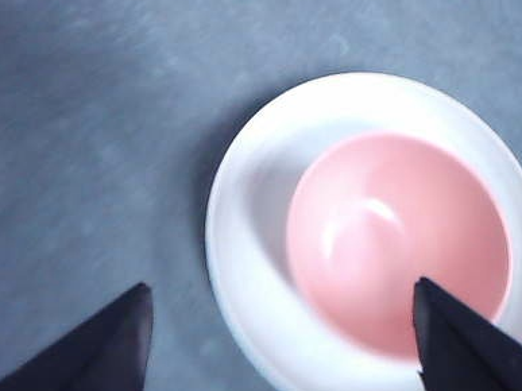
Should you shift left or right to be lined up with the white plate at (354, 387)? Right
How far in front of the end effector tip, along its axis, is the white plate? 15.9 cm
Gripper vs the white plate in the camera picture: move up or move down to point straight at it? Down
